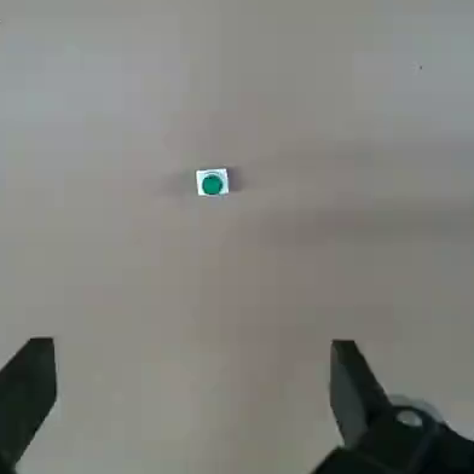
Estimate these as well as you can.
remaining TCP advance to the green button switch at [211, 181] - 408 millimetres
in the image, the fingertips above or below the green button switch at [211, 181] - below
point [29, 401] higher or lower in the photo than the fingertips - lower
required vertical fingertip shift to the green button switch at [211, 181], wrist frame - 15 millimetres up
